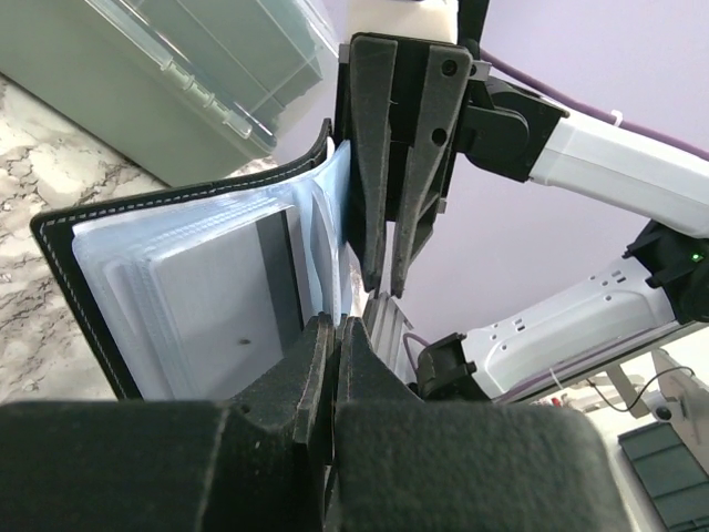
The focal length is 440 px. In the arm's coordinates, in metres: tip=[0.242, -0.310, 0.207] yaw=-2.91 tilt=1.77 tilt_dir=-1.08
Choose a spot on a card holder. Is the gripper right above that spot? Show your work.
Card holder: at (55, 229)
Going straight down, the gripper lands at: (32, 520)
Offset right in the picture ≈ -0.081 m, ignoring height (the point only appears right of the landing spot because of the viewpoint)
Offset up in the picture ≈ 0.000 m
Picture right, in the arm's axes = (cos(yaw), sin(yaw)) = (cos(-2.91), sin(-2.91)) = (-0.973, -0.230)
Picture up, in the arm's axes = (-sin(yaw), cos(yaw)) = (0.230, -0.973)
Move = offset right × picture right + offset up × picture up = -0.081 × (-0.973, -0.230) + 0.000 × (0.230, -0.973) = (0.079, 0.019) m
Goal = tip + move = (0.242, -0.310) + (0.079, 0.019) = (0.321, -0.291) m
Distance to move = √(0.079² + 0.019²) = 0.081 m
Lined up (within 0.02 m)? 0.081 ≥ 0.02, so no
